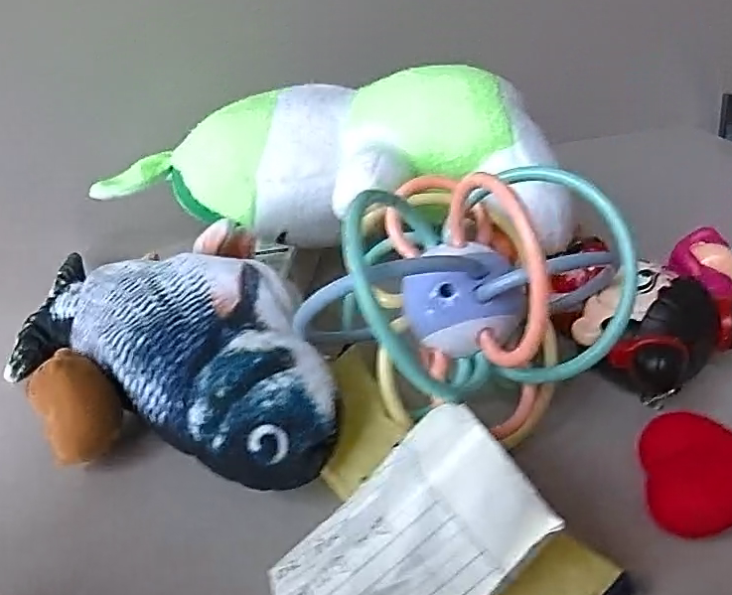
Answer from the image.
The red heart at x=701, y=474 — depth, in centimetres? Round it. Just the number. 16
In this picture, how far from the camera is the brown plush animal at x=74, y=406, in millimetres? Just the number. 217
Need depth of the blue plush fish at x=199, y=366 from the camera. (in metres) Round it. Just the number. 0.20
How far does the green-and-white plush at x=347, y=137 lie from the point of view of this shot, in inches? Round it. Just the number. 10
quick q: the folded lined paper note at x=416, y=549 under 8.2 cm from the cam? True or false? false
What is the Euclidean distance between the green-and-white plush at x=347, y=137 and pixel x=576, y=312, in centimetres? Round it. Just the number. 12
